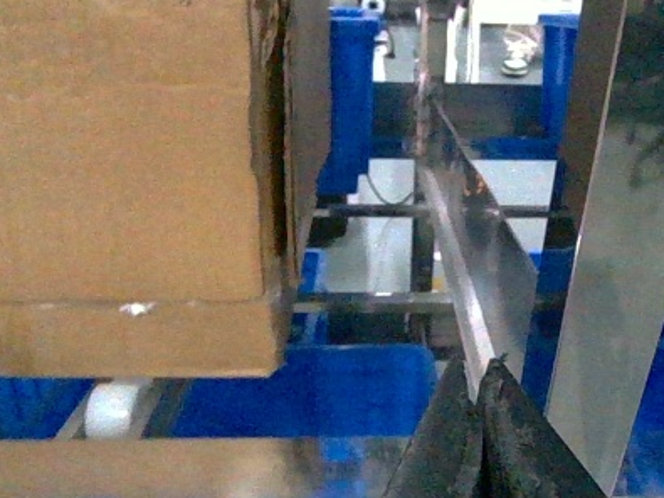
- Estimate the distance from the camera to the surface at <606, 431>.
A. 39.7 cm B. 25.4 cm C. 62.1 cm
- B.
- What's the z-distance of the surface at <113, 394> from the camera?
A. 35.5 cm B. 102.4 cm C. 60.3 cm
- A.
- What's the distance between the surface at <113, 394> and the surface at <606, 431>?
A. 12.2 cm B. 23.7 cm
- B.
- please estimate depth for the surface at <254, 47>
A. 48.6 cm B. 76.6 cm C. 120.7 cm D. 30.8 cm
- D.
